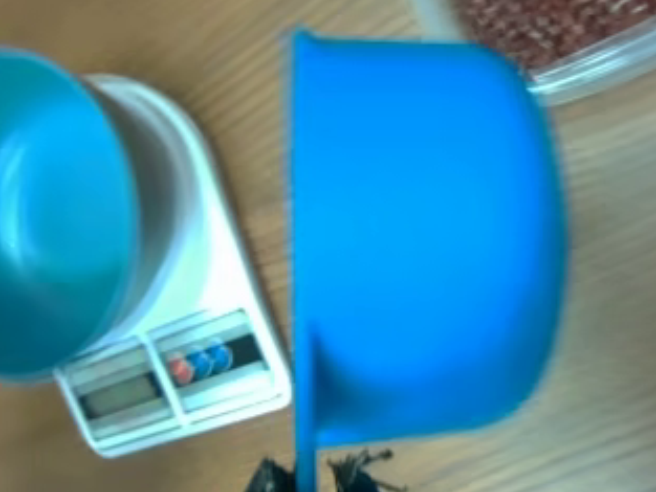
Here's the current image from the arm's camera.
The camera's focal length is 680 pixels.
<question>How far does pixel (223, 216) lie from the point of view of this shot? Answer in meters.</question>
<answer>0.389 meters</answer>
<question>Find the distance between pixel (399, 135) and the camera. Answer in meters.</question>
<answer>0.108 meters</answer>
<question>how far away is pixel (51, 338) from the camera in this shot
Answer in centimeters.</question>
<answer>38.3 centimeters</answer>
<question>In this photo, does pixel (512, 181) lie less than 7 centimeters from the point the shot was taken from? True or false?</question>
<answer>false</answer>
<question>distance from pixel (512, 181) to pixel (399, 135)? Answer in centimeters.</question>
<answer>1.9 centimeters</answer>
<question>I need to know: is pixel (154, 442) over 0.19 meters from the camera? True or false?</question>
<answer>true</answer>
